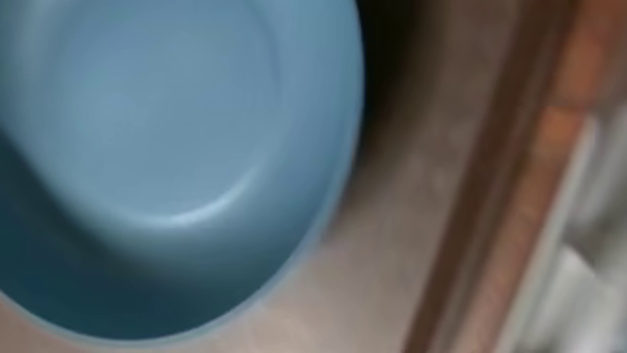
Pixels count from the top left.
### How far away does the surface at (61,323) sit from the point where this was shot? (Unit: millimeters) Format: JSON
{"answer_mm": 236}

### Am I right that the surface at (588,346) is closer to the camera than the surface at (78,169), or not? Format: JSON
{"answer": true}

### Can you tell how far the surface at (166,177) is from the camera? (Unit: millimeters) Format: JSON
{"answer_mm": 273}

### How far does the surface at (496,44) lie from the point of view of this shot? (Unit: millimeters) Format: JSON
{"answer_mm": 236}

### Range to the surface at (173,194)? (Unit: millimeters) Format: JSON
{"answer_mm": 272}

### Estimate depth: the surface at (293,76). (Unit: millimeters) Format: JSON
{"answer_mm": 250}

